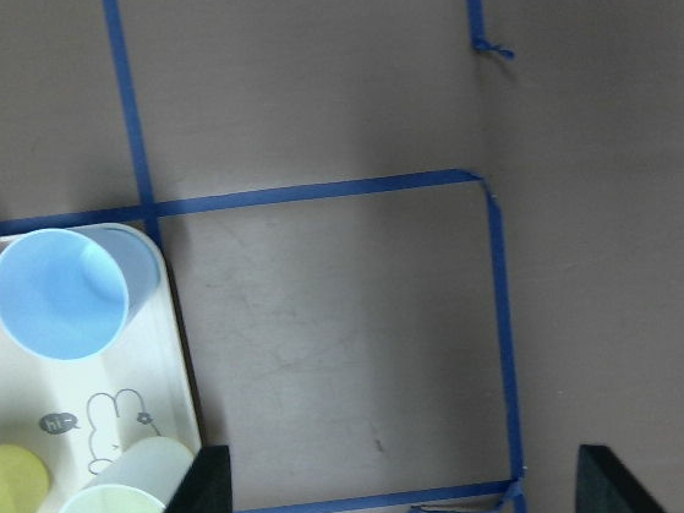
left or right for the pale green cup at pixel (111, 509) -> left
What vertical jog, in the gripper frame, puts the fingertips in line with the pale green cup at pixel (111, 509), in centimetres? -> down 15.0 cm
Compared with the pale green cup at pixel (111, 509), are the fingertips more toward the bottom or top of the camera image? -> top
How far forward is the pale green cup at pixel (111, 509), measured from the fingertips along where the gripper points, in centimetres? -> 22.2 cm
